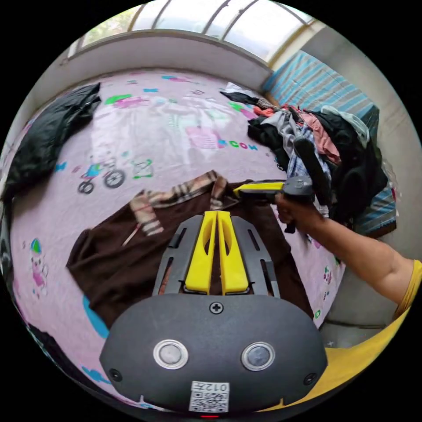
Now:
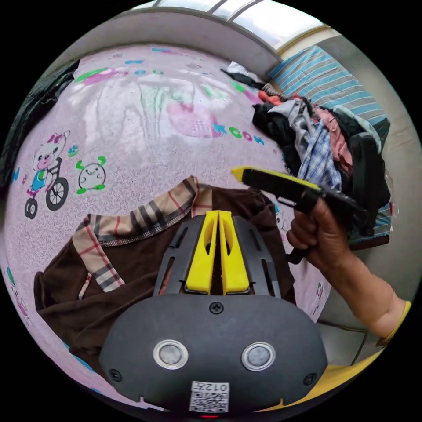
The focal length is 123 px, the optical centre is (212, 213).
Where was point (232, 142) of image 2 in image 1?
[232, 151]
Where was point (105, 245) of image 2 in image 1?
[153, 208]
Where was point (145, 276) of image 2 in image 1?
[179, 225]
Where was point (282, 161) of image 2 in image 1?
[275, 162]
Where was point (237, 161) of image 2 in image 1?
[237, 163]
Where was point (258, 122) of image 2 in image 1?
[252, 134]
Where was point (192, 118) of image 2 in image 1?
[202, 136]
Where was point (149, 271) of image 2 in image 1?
[181, 223]
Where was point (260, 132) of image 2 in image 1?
[253, 141]
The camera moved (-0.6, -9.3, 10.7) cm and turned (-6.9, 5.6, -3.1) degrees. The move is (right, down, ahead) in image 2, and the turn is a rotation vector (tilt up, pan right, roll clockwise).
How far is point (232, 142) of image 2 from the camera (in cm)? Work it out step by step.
Same point in image 1: (232, 151)
Lens distortion: too large to triangulate
Estimated depth ≈ 28.8 cm
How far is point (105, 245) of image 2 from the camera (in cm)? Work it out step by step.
Same point in image 1: (153, 208)
Lens distortion: too large to triangulate
Estimated depth ≈ 12.7 cm
